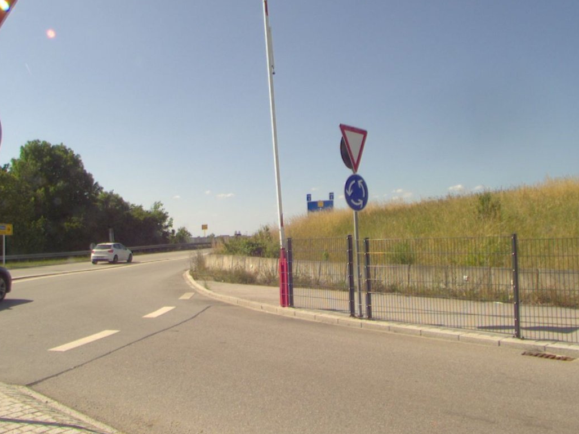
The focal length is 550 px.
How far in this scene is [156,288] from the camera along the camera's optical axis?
51.2 ft

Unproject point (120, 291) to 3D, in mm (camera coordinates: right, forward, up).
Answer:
(-4554, 14522, -1945)

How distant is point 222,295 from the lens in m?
13.4

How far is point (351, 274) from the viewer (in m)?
15.5

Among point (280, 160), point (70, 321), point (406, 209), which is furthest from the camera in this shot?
point (406, 209)

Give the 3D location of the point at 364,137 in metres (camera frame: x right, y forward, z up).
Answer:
(1.23, 9.43, 1.28)

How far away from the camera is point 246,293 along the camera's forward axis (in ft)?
45.5

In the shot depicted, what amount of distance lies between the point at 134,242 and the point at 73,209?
8111 millimetres

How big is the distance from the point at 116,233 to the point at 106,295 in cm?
5150

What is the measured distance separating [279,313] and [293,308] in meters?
0.27

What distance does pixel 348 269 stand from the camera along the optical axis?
1560 cm

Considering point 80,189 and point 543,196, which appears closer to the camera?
point 543,196

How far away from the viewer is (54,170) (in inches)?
2486

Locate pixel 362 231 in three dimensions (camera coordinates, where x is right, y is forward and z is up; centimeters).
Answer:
(286, 2232, -54)

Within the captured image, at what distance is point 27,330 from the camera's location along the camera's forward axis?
27.1 ft

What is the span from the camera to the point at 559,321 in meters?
9.49

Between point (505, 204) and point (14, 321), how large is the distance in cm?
1975

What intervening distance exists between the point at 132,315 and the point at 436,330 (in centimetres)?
534

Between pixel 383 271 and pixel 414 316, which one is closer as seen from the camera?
pixel 414 316

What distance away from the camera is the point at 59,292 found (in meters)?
14.5

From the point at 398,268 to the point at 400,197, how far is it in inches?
450

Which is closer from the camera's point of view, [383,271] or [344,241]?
[383,271]

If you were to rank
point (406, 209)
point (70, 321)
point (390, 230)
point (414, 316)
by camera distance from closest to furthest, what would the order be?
point (70, 321) → point (414, 316) → point (390, 230) → point (406, 209)
